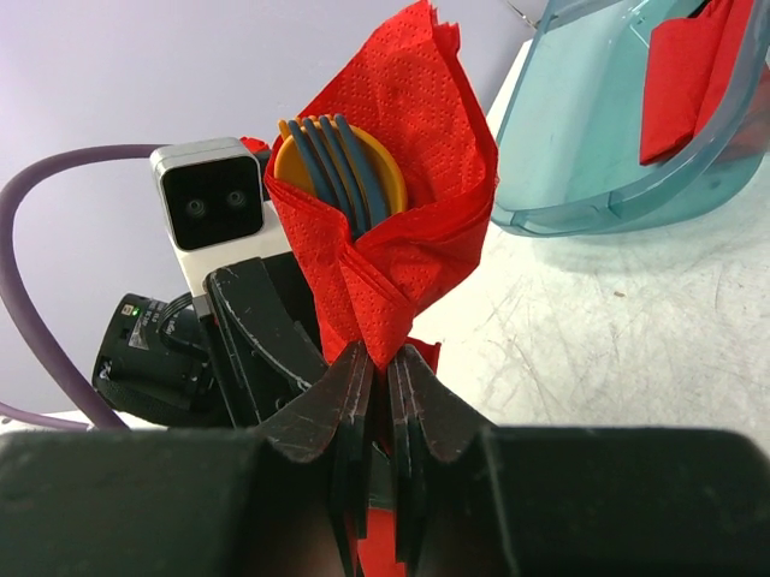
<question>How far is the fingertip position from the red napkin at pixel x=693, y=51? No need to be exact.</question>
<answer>441 mm</answer>
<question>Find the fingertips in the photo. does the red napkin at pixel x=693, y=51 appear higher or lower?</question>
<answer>higher</answer>
